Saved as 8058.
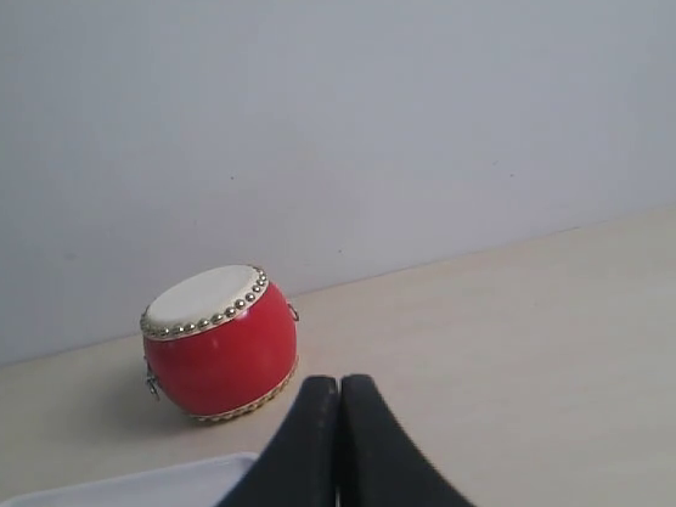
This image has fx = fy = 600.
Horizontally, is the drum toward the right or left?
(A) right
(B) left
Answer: (B)
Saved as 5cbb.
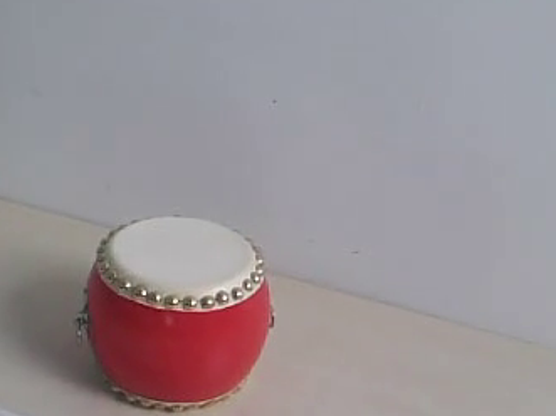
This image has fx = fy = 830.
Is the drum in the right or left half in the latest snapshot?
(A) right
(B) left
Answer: (B)
